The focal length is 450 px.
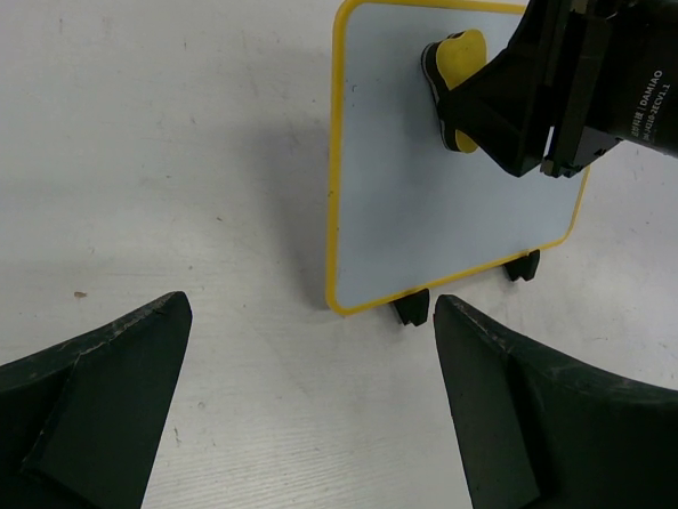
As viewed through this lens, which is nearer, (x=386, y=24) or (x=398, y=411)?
(x=386, y=24)

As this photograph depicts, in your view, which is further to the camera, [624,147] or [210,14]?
[624,147]

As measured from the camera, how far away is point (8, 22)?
0.978 ft

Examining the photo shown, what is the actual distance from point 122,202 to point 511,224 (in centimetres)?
32.1

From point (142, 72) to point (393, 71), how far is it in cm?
19.3

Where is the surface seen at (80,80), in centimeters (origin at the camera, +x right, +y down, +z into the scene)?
(-18.4, -12.4, 31.0)

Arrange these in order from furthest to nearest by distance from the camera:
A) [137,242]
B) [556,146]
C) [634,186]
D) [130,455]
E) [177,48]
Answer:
[634,186] > [177,48] > [137,242] > [556,146] > [130,455]

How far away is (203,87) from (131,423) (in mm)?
308

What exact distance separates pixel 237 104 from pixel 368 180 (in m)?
0.144

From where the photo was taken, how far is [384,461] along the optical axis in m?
0.343

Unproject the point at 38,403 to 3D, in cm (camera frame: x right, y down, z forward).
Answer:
(-5.0, 2.5, 7.2)

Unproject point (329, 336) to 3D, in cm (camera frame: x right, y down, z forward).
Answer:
(-0.8, 6.3, 34.9)

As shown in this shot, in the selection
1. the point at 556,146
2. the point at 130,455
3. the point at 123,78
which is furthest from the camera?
the point at 123,78

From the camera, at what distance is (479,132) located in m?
0.268

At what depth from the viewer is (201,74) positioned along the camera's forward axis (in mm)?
355

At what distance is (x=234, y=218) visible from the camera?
1.107 ft

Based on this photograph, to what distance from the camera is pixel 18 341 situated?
0.256m

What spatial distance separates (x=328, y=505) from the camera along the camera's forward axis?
31.5cm

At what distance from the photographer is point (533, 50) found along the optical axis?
209mm

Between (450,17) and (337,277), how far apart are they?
18.3 centimetres

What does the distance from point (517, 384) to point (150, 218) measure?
28.2 cm

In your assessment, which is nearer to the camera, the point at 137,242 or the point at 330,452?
the point at 137,242

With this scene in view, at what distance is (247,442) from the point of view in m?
0.301
